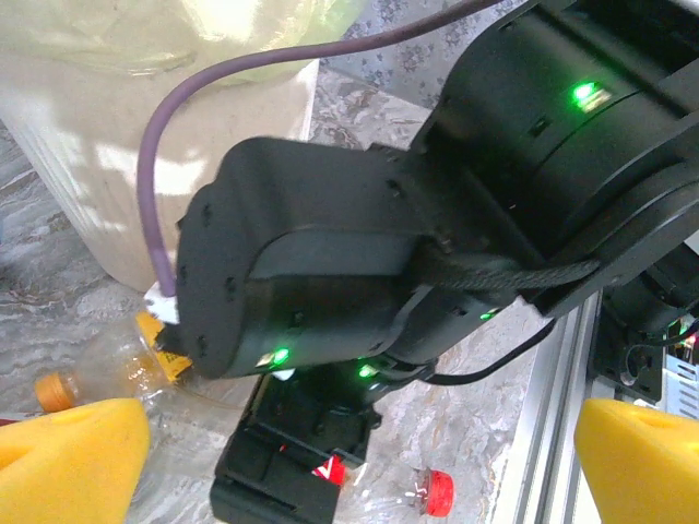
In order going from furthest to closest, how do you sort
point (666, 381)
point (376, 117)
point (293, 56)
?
point (376, 117), point (666, 381), point (293, 56)

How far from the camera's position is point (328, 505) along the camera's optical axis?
0.21 m

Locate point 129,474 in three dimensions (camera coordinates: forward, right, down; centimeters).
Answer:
(8.8, -4.7, 4.4)

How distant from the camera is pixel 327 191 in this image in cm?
11.2

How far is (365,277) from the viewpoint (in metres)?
0.13

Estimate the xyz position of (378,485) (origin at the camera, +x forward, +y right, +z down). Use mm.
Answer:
(339, 19, 177)

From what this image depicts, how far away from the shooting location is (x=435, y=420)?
37.8 centimetres

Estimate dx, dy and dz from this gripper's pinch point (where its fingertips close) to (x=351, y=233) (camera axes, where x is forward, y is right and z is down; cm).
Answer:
(1.4, -0.2, -4.2)

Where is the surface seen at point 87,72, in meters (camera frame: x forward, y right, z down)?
(0.211, -0.133, -0.095)

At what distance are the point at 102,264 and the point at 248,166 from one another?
0.37 m

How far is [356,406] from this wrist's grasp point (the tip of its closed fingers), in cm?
12.4

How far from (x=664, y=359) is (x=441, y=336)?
0.41m

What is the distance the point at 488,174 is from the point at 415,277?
0.04 metres

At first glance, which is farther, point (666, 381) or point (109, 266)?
point (666, 381)

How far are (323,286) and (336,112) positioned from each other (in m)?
0.58

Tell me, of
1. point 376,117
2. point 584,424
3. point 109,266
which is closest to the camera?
point 584,424

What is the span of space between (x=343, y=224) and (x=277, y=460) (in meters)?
0.14

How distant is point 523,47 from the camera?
0.420 ft

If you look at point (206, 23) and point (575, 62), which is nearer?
point (575, 62)

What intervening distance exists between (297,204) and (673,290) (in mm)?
429

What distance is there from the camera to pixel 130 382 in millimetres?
326

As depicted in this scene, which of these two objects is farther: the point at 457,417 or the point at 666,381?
the point at 666,381

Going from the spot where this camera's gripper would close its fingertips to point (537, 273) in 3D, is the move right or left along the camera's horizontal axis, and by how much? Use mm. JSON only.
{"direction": "right", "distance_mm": 49}

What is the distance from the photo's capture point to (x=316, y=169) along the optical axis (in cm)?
11.6

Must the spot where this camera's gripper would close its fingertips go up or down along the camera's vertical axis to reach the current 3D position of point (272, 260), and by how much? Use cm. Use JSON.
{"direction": "up", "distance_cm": 3.6}

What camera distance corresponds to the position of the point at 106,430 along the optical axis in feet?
0.26

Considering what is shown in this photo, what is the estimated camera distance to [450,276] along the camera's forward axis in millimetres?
117
